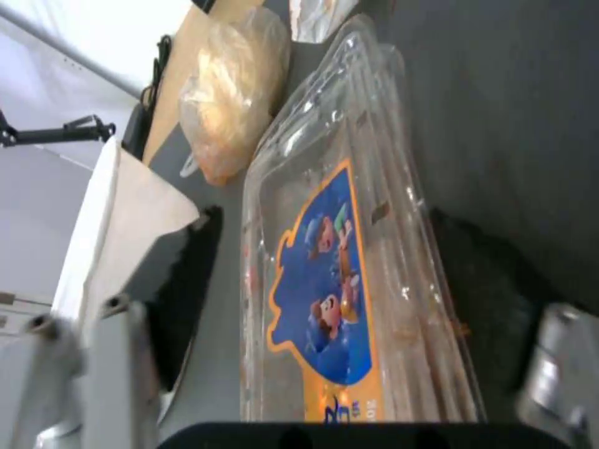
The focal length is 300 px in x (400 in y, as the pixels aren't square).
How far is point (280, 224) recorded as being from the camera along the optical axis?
0.611 feet

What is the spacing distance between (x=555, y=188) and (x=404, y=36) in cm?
9.0

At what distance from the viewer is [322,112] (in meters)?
0.18

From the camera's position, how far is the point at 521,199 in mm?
101

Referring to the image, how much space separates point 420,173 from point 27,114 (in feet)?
3.64

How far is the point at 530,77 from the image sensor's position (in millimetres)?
106

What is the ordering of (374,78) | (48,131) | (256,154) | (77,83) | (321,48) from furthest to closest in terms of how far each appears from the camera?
1. (77,83)
2. (48,131)
3. (256,154)
4. (321,48)
5. (374,78)

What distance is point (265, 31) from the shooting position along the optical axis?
0.735 feet

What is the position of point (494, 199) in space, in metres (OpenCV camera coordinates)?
(0.068, -0.007, 0.107)

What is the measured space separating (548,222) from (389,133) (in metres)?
0.07

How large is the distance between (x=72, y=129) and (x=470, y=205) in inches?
32.16

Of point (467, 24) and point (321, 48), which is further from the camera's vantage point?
point (321, 48)

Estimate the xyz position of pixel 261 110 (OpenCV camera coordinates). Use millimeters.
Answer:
(-29, -63, 225)

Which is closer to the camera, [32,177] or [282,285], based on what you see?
[282,285]

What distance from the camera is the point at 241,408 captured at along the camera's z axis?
0.18 meters

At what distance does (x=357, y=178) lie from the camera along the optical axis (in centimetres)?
14.2

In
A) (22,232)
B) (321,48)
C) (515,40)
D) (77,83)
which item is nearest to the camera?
(515,40)

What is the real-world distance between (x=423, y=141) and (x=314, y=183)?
6.0cm

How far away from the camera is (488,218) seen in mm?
107

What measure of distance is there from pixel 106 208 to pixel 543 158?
25.4 centimetres

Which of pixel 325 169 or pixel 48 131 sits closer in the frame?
pixel 325 169

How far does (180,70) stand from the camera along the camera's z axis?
0.57 meters

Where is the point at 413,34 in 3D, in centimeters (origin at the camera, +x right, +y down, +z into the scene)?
(5.5, -6.9, 14.8)
